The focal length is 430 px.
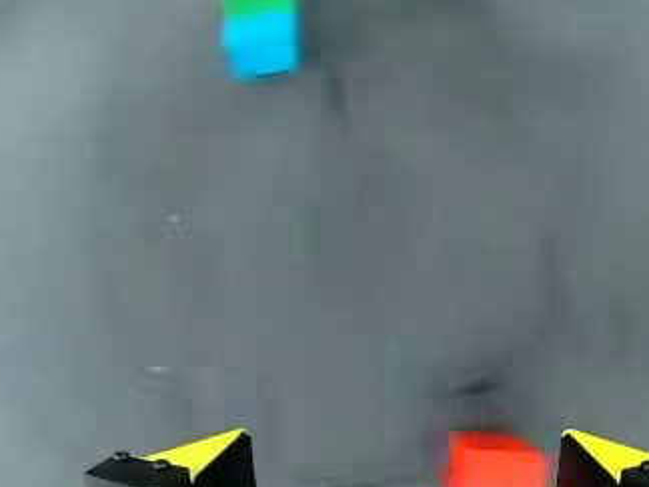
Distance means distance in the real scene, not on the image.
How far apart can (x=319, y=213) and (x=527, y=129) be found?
0.105 metres

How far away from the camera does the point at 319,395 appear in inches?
6.46

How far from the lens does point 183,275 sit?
18.1 cm

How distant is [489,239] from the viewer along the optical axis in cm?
17.0

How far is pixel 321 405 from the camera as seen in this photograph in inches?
6.42

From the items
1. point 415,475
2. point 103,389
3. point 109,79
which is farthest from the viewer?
point 109,79

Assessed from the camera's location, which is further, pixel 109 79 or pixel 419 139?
pixel 109 79

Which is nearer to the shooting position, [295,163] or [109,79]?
[295,163]

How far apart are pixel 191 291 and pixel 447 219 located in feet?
0.377

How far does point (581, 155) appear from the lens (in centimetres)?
17.4

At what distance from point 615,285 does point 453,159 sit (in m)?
0.096

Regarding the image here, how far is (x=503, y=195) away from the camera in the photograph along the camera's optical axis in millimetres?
174

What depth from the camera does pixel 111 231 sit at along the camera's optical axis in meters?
0.190

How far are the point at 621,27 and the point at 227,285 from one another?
0.877 ft

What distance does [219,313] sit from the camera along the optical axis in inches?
6.91

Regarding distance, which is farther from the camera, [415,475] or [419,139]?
[419,139]

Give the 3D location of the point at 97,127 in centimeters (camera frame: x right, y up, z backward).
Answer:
(-12.9, 6.6, -20.5)

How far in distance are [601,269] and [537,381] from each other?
0.061 metres

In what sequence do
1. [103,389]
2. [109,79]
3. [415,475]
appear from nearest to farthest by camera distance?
[415,475], [103,389], [109,79]

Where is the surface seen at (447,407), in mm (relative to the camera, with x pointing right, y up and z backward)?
(48, -67, -157)

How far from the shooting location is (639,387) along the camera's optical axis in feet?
0.485

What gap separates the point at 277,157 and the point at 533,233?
0.119m

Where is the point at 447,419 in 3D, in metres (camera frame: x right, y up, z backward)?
(0.048, -0.072, -0.156)
